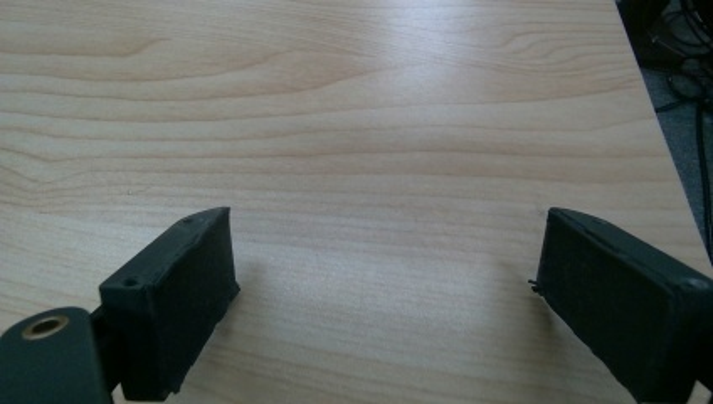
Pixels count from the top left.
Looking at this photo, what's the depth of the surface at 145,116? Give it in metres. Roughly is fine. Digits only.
0.13

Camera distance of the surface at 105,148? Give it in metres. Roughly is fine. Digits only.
0.13

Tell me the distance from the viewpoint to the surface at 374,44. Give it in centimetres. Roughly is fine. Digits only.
15

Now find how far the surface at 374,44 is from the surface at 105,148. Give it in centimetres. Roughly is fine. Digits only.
11

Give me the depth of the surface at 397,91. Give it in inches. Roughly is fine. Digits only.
6

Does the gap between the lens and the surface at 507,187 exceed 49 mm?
Yes.

